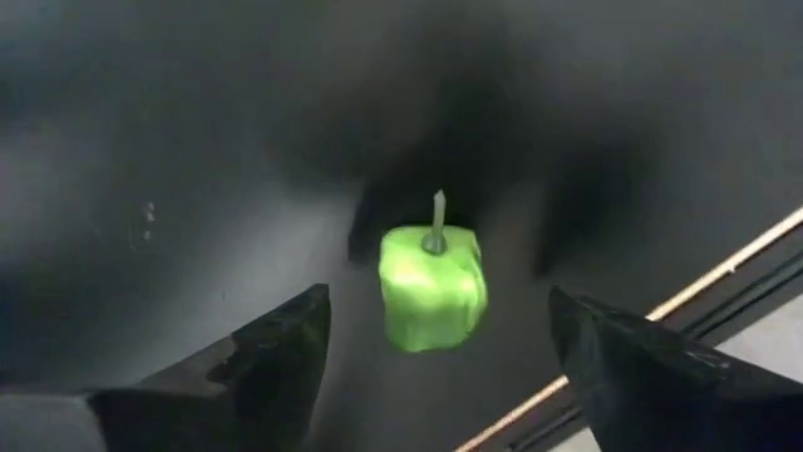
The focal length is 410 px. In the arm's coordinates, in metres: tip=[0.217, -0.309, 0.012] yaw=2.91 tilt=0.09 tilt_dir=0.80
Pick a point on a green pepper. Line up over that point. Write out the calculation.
Green pepper: pixel (433, 288)
Spot straight below the gripper: (442, 300)
Offset right in the image ~ -0.003 m
Offset up in the image ~ 0.010 m
Image right, in the arm's axes = (cos(yaw), sin(yaw)) = (cos(2.91), sin(2.91)) = (-0.973, 0.230)
Image up, in the arm's axes = (-sin(yaw), cos(yaw)) = (-0.230, -0.973)
Move = offset right * image right + offset up * image up = -0.003 * (-0.973, 0.230) + 0.010 * (-0.230, -0.973) = (0.001, -0.010) m
Target = tip + move = (0.217, -0.309) + (0.001, -0.010) = (0.218, -0.319) m
Length of the move = sqrt(0.001**2 + (-0.010)**2) = 0.010 m
Lined up to begin with (within 0.02 m)? 0.010 < 0.02, so yes
